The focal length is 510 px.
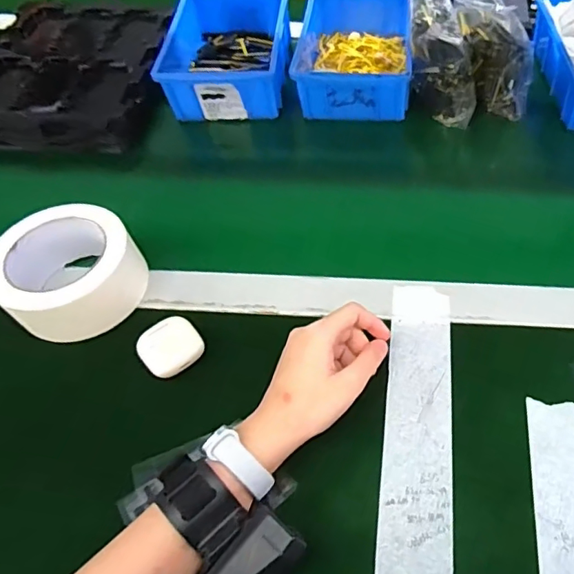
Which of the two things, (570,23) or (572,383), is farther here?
(570,23)

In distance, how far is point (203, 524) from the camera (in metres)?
0.331

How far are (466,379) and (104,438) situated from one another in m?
0.321

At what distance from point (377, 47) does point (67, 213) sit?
0.437 meters

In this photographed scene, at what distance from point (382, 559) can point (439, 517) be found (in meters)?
0.048

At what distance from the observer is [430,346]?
1.375 feet

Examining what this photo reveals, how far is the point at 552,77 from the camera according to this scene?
585 millimetres

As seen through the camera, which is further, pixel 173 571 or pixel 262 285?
pixel 262 285

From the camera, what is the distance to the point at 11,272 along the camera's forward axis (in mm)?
494

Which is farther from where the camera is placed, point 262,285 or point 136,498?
point 262,285

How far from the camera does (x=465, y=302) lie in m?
0.440

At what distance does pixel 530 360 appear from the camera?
0.391 m

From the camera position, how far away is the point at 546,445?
352 mm

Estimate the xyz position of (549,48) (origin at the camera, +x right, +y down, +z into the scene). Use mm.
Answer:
(335, -302, 594)

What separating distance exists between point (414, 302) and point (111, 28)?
60.6 cm

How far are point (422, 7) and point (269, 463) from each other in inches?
19.93

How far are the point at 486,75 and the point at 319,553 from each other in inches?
20.77

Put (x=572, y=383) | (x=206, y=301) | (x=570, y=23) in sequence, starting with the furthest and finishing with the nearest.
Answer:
(x=570, y=23) > (x=206, y=301) > (x=572, y=383)

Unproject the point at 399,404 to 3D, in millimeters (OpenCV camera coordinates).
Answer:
(93, 94, 394)

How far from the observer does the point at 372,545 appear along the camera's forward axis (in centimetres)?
34.0

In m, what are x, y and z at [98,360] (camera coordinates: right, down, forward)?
(-0.158, 0.066, 0.499)

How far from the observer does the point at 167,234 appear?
865 mm

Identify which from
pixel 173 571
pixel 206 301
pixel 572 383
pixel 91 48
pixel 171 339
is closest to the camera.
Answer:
pixel 173 571
